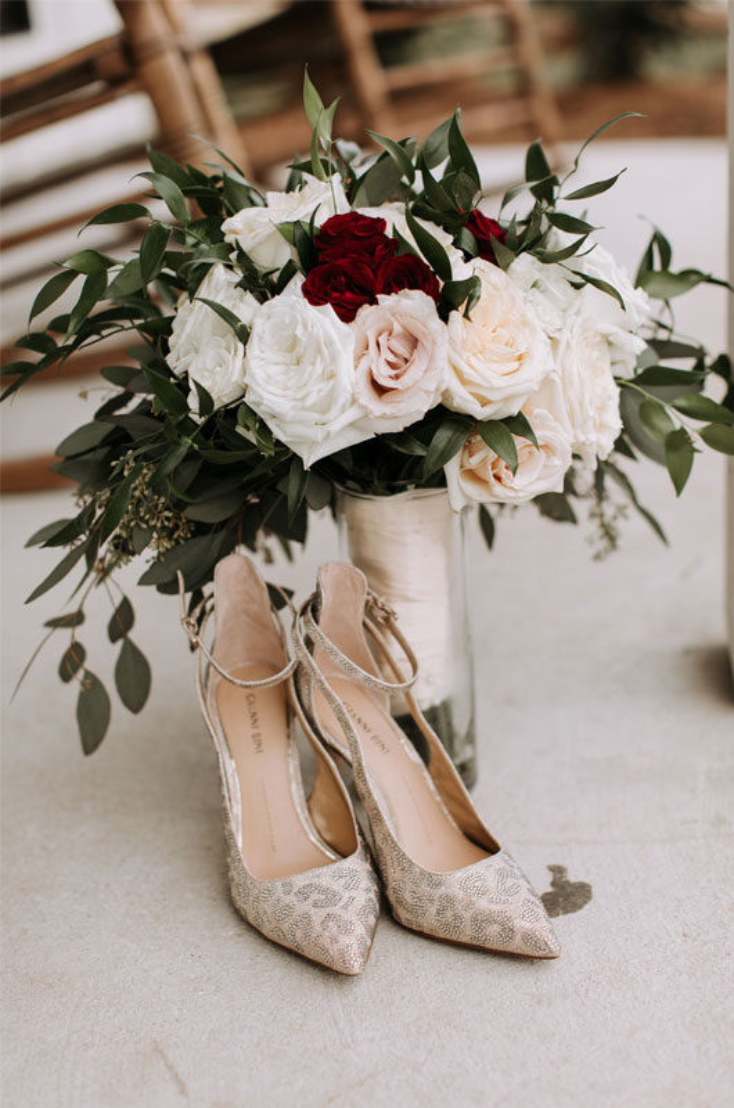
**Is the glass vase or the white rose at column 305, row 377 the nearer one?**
white rose

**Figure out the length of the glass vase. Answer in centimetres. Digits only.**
18.0

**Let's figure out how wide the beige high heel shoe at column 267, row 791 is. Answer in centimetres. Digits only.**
6.7

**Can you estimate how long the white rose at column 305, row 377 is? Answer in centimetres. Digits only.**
8.6

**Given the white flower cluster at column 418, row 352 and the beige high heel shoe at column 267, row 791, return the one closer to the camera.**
white flower cluster

